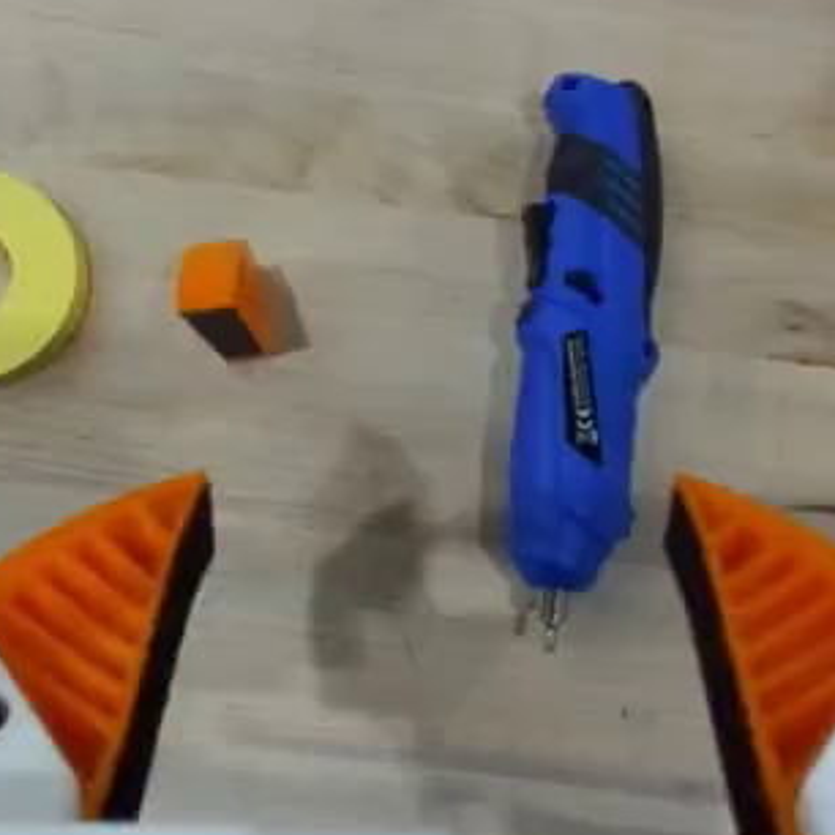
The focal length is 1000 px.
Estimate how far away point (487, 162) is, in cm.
43.2
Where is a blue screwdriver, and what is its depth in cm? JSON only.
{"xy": [593, 230], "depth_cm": 38.8}
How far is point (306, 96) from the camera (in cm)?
43.5
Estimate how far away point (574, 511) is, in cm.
37.1
